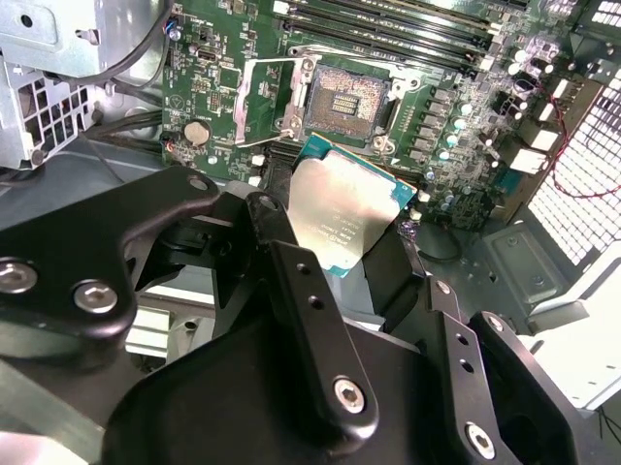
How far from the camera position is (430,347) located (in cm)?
9.3

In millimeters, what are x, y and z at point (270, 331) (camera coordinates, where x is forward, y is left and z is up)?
(77, 8, -20)

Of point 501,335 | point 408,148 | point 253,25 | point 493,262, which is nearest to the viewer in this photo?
point 501,335

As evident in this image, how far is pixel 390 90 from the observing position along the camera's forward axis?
0.972 feet

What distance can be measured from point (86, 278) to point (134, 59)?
220 millimetres

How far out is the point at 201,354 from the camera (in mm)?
68

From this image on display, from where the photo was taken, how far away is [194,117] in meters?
0.32

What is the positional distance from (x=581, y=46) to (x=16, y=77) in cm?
37.2

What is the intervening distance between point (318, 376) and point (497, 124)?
311 millimetres

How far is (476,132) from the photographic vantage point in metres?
0.32

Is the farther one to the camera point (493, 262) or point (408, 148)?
point (408, 148)

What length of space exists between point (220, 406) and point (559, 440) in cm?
7.4

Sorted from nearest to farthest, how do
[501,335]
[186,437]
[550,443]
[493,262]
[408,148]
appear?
1. [186,437]
2. [550,443]
3. [501,335]
4. [493,262]
5. [408,148]

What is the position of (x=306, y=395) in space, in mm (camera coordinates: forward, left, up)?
(63, 0, -27)

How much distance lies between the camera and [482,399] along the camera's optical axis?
7.8 centimetres

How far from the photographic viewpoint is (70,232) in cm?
7.1

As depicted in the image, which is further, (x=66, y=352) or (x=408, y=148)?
(x=408, y=148)

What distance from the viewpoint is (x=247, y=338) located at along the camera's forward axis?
7.4 cm

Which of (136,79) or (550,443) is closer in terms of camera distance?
(550,443)

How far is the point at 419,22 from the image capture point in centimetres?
26.8

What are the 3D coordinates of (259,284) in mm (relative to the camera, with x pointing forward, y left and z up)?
(90, 12, -13)

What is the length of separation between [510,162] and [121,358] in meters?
0.32

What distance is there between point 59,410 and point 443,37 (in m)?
0.30
